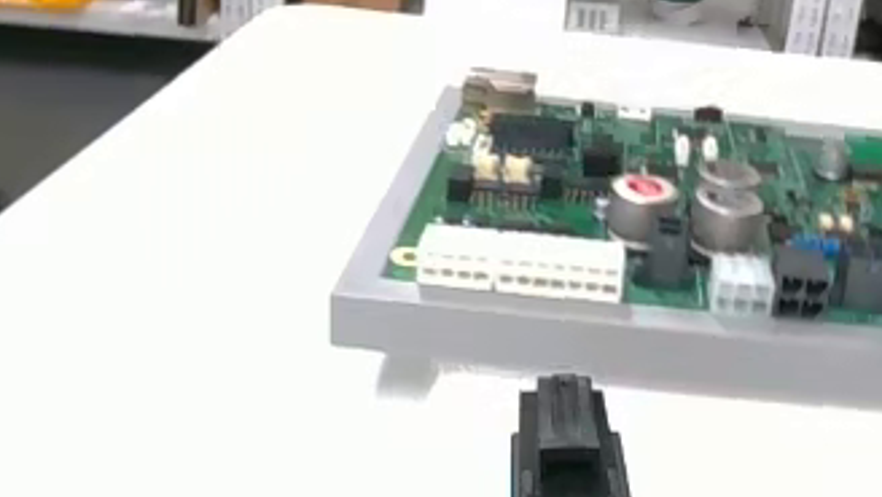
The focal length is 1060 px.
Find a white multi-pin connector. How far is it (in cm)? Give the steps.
Position in the image: (445, 256)
Opposite edges: (417, 253), (626, 274)
Size in pixels = √((626 − 417)² + (274 − 253)²) = 210 px
True size ≈ 5.5 cm
Distance = focal length × true size / size in pixels = 1060 × 5.5 / 210 = 27.8 cm
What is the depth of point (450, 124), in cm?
36.7
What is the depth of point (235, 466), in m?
0.41
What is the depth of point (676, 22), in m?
2.89
